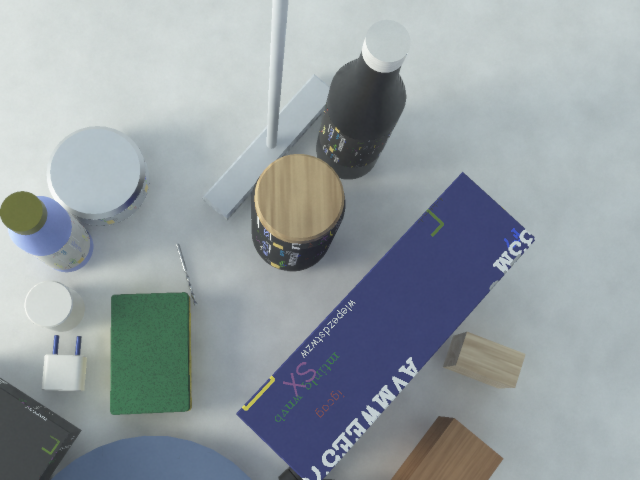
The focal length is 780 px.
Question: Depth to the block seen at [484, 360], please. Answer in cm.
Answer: 65.9 centimetres.

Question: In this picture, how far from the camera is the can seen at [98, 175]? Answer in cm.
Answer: 67.6 centimetres.

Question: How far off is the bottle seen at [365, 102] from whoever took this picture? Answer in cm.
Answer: 56.9 centimetres.

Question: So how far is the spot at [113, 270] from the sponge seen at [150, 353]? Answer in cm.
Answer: 8.8 centimetres.

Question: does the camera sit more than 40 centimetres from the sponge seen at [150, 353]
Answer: Yes.

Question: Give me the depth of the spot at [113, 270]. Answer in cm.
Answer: 69.6 centimetres.

